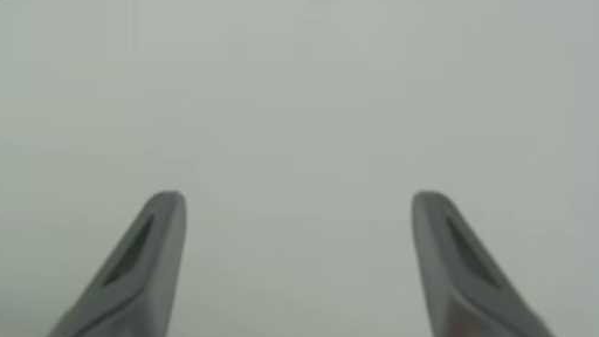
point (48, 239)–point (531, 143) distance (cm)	48.0
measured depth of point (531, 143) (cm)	44.5
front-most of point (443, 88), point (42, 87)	point (443, 88)
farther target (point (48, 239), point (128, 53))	point (48, 239)
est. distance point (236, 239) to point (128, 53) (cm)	19.8
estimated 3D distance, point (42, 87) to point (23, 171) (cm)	9.5
